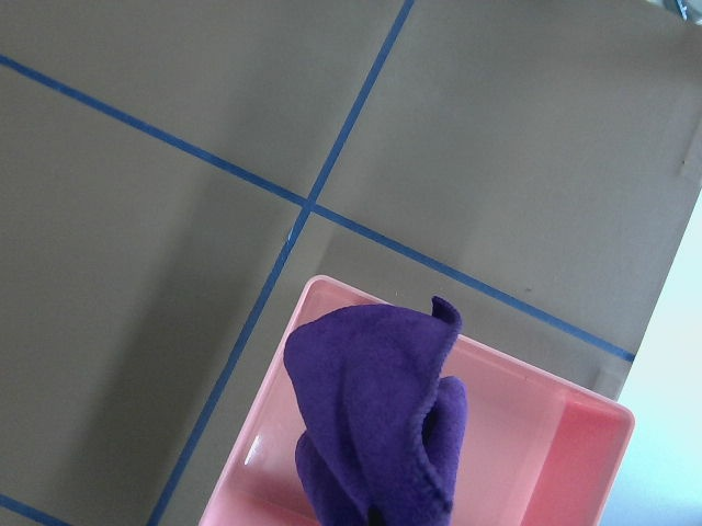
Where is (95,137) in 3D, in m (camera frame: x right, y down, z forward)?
(-0.273, -0.133, 0.541)

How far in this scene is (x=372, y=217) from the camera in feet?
1.841

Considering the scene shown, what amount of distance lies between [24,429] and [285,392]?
0.866 feet

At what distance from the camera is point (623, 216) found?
59.6 cm

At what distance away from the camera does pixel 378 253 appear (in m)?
0.560

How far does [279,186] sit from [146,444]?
0.302 meters

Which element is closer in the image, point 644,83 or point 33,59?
point 33,59

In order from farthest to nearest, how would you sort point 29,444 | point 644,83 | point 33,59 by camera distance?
point 644,83, point 33,59, point 29,444

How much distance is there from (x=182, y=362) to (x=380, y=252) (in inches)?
9.43

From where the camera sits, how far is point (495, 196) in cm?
58.0

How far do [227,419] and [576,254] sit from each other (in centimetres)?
43.0

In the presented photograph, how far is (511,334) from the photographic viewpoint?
569mm

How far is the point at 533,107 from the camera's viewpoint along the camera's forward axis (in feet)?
1.956

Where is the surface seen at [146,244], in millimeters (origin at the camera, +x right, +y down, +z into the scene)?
(-217, -17, 536)

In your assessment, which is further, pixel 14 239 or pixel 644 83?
pixel 644 83

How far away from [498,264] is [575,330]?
117 mm

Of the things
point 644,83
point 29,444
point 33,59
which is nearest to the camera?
point 29,444

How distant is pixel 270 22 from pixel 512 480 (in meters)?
0.576

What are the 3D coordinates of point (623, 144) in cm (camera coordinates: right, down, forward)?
(32.6, -14.1, 60.5)

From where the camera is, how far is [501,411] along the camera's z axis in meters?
0.552

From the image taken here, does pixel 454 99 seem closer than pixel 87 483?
No

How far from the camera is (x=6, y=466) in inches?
19.77

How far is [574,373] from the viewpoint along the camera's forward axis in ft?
1.895
